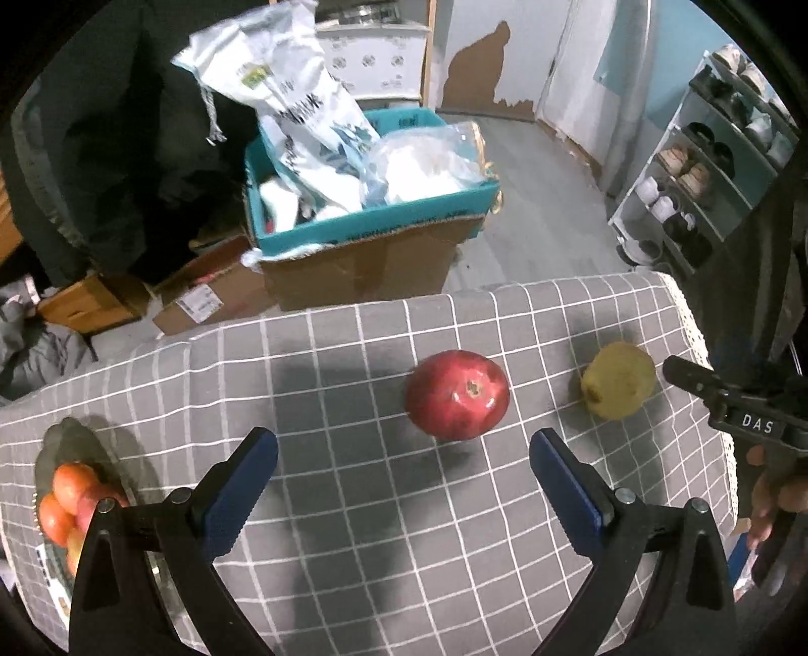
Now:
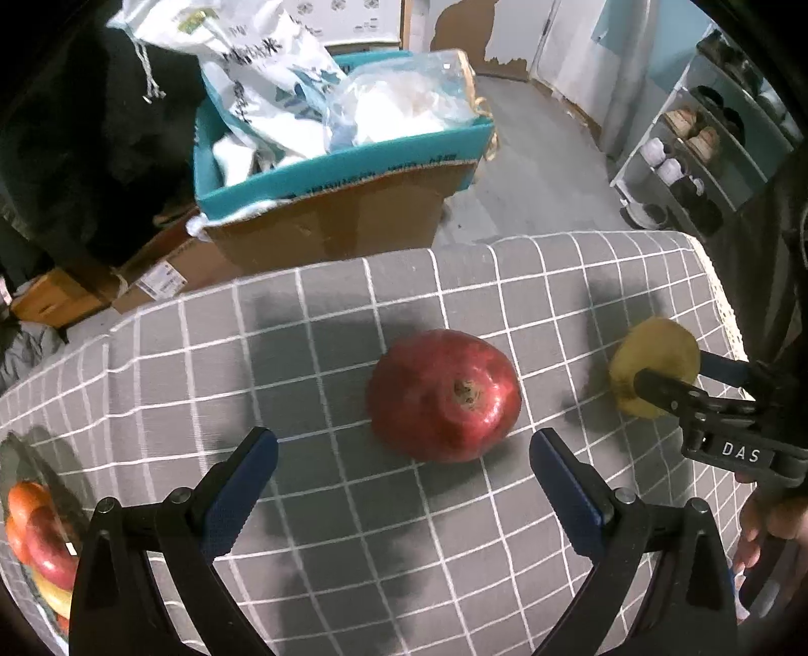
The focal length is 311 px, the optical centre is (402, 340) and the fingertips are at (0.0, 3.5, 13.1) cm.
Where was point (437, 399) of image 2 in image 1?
[455, 392]
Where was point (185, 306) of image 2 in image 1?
[266, 324]
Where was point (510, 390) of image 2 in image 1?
[502, 388]
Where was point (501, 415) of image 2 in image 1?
[496, 404]
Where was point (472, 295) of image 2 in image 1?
[478, 328]
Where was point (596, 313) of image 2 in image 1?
[572, 341]
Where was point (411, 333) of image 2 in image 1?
[434, 353]
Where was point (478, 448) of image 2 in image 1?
[480, 428]
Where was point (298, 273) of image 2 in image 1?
[356, 308]
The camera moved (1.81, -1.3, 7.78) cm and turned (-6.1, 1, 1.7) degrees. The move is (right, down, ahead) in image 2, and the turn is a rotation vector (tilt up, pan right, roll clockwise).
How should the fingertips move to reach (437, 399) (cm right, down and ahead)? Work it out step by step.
Match in image 1: (455, 392)
Lens distortion: small
With the camera's turn undone = (455, 392) rotated by (6.1, -1, -1.7) degrees = (450, 357)
Parallax in y = 357 − 399 = -42 px
Pixels from centre = 357 − 340 = 17 px
Depth = (focal length × move down − pixels from centre × move ahead) / parallax = (311 × (-1.3) − 17 × 7.78) / (-42) = (-404.3 − 132.26) / (-42) = -536.56 / (-42) = 12.8 cm
Right of the camera = (x − centre x) × depth / focal length = (437 − 402) × 12.8 / 311 = 1.4 cm
Down from the camera = (y − centre y) × depth / focal length = (399 − 340) × 12.8 / 311 = 2.4 cm
Offset = (right, down, depth) − fingertips = (1.4, 2.4, 12.8) − (0.0, 3.5, 13.1) = (1.4, -1.1, -0.3) cm
If I closed now, would that point be between the fingertips? maybe
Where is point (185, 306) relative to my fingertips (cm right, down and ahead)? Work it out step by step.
Match in image 1: (266, 324)
Lens distortion: too large to triangulate
Depth by eye ≈ 16.1 cm
Right of the camera ≈ -13.8 cm
Down from the camera ≈ -2.2 cm
Offset = (right, down, depth) − fingertips = (-13.8, -2.2, 16.1) − (0.0, 3.5, 13.1) = (-13.8, -5.7, 3.0) cm
If I closed now, would that point be between the fingertips? no
